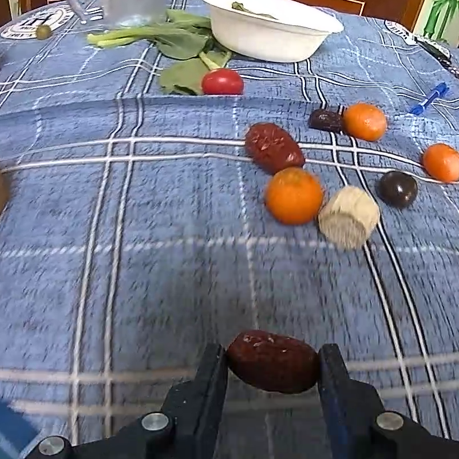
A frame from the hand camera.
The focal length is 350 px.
Operator: Looking at the pale cork-like block seen at <349, 217>, how wide is it in centimeters? Round it. Tell me briefly.
Robot: Maybe 3 centimeters.
Operator: Which is closer to the camera if you compare the small dark date seen at <326, 120> and the large red date seen at <274, 147>? Tell me briefly.
Robot: The large red date, by the look of it.
Operator: Which is closest to the camera between the white bowl seen at <269, 28> and the dark round fruit seen at <398, 189>? Tell me briefly.
Robot: The dark round fruit, it seems.
Operator: Tell me how far into the scene the pale cork-like block seen at <349, 217> sits, measured from the camera. Use centimeters. Round it. Tell me briefly.
Robot: Depth: 18 centimeters.
Operator: Where along the depth axis is the tomato seen at <221, 81>, counting from the camera in centimeters? Round it. Tell me briefly.
Robot: I'd say 24 centimeters.
